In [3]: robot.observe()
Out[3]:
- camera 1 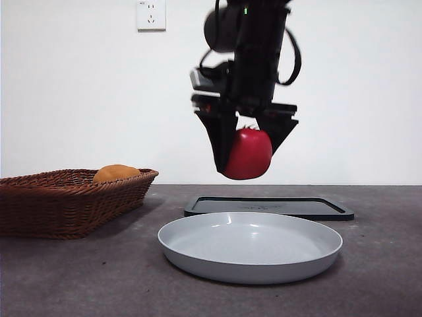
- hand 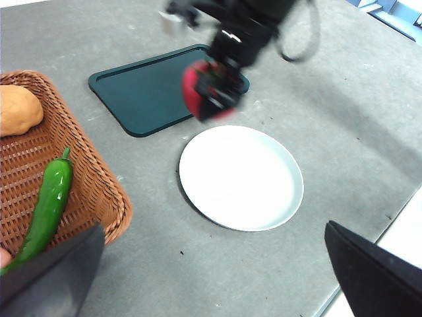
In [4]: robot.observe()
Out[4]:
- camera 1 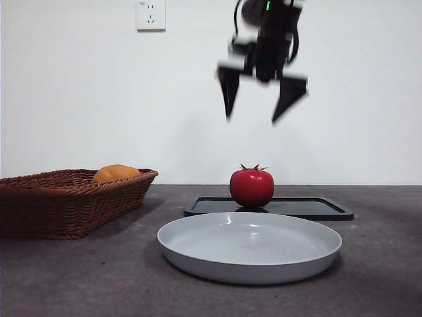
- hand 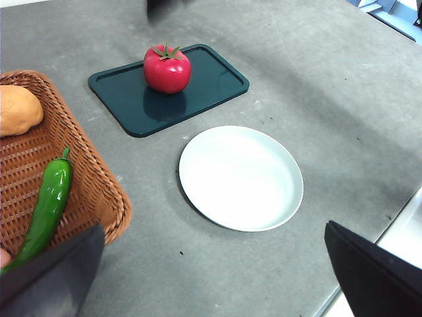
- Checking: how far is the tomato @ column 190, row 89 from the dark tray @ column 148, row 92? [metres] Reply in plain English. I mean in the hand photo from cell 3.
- The actual distance between the tomato @ column 190, row 89 and the dark tray @ column 148, row 92 is close to 0.148 m.
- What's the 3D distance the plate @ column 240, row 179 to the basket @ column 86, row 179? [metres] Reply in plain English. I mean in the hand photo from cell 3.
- The straight-line distance between the plate @ column 240, row 179 and the basket @ column 86, row 179 is 0.214 m.
